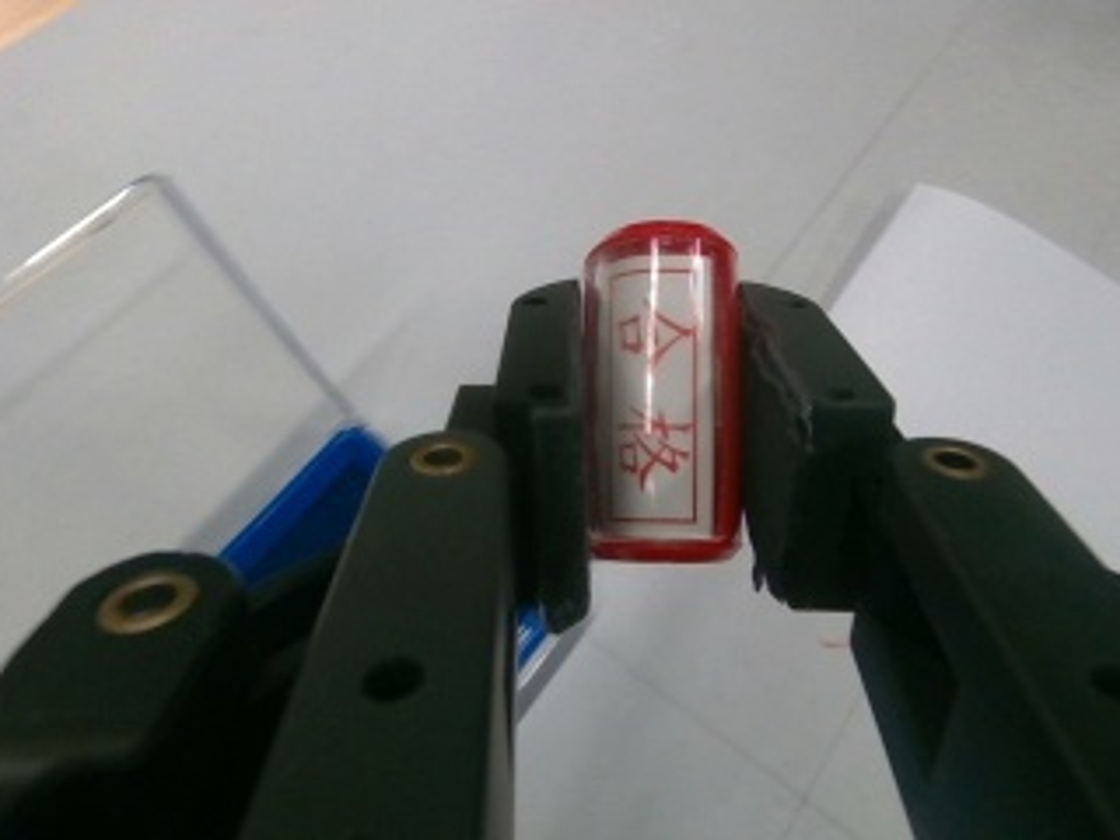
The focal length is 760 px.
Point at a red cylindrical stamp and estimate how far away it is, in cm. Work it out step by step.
Position in the image: (659, 271)
Endpoints: (659, 222), (665, 557)
Size in pixels = sqrt((665 - 659)**2 + (557 - 222)**2) = 335 px
Physical size ~ 4.6 cm
Depth = focal length * physical size / size in pixels = 760 * 4.6 / 335 = 10.4 cm
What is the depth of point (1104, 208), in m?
0.290
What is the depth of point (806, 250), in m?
0.273
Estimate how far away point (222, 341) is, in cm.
24.6
